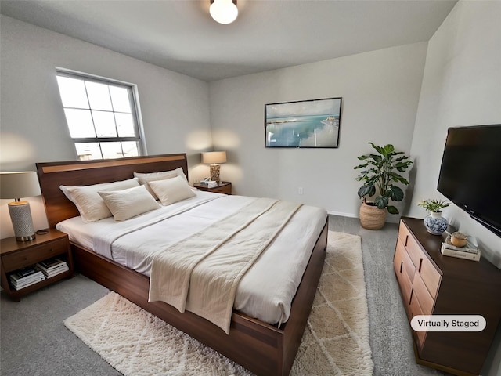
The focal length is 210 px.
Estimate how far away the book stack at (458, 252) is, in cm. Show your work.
Edge pixels: (441, 244), (480, 251)
Physical span ≈ 24.9 cm
Span in the image = sqrt((480 - 441)^2 + (251 - 244)^2) = 40 px
Depth = focal length * physical span / span in the image = 210 * 24.9 / 40 = 130.7 cm
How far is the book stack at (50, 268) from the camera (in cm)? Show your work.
Edge pixels: (41, 271), (66, 261)
Physical span ≈ 26.0 cm
Span in the image = sqrt((66 - 41)^2 + (271 - 261)^2) = 27 px
Depth = focal length * physical span / span in the image = 210 * 26.0 / 27 = 202.2 cm
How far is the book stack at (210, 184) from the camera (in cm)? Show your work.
Edge pixels: (201, 184), (217, 184)
Physical span ≈ 29.8 cm
Span in the image = 217 - 201 = 16 px
Depth = focal length * physical span / span in the image = 210 * 29.8 / 16 = 391.1 cm
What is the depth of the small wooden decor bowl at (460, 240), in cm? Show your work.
Edge pixels: (450, 239), (467, 239)
Physical span ≈ 10.7 cm
Span in the image = 467 - 450 = 17 px
Depth = focal length * physical span / span in the image = 210 * 10.7 / 17 = 132.2 cm
